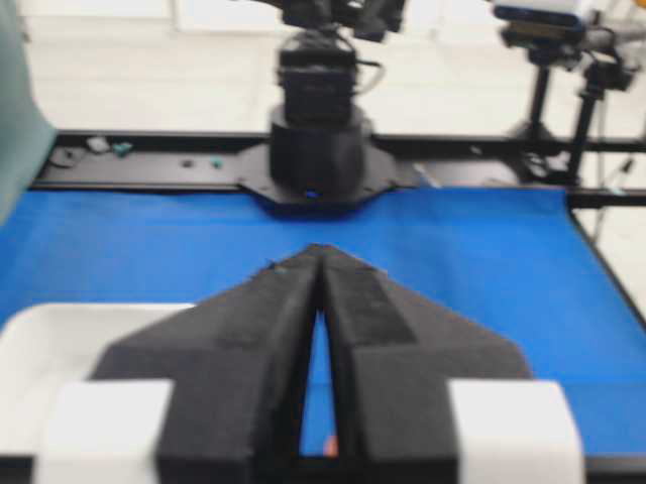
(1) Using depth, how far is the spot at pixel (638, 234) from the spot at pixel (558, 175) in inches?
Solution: It's about 49.9 inches.
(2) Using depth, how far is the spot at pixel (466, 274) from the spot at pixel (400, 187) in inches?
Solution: It's about 7.0 inches.
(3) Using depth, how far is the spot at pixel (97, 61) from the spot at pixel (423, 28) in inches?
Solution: It's about 79.1 inches.
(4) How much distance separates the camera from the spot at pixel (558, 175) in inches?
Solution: The camera is 32.5 inches from the spot at pixel (558, 175).
